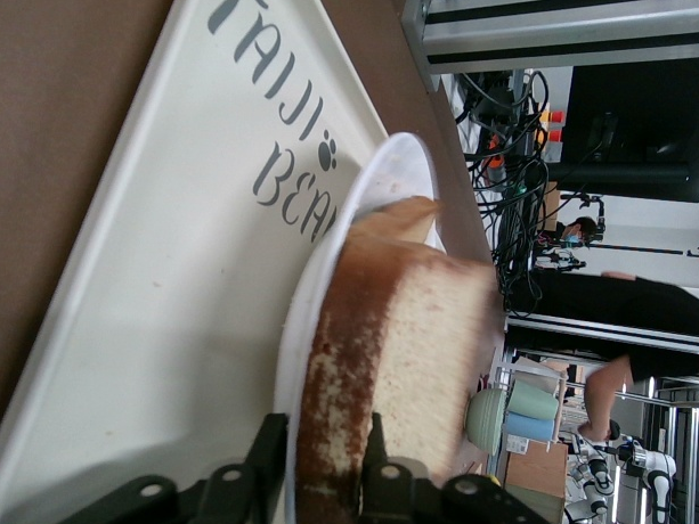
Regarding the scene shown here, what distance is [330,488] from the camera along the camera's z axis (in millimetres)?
118

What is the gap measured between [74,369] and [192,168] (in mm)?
70

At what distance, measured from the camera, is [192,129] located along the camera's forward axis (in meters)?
0.144

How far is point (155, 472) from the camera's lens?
0.465ft

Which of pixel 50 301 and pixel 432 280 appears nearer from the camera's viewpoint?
pixel 50 301

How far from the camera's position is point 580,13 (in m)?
0.279

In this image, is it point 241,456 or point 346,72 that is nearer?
point 241,456

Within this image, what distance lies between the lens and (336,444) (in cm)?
11.8

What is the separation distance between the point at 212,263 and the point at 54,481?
78 millimetres

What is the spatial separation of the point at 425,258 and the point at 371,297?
1.17 inches

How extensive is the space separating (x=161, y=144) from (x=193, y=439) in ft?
0.334

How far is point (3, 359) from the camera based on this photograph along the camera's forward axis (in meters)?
0.101

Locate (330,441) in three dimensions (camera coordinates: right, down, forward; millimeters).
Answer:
(-5, 49, 118)

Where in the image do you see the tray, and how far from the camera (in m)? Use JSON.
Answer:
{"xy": [152, 335], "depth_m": 0.136}

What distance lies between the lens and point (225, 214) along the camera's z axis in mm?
162

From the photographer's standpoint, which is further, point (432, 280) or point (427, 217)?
point (427, 217)

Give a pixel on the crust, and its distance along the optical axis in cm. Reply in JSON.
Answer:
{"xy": [425, 324], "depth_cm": 17.3}

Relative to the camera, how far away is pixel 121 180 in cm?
12.1

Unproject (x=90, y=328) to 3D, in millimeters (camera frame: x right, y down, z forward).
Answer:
(-70, 18, 118)
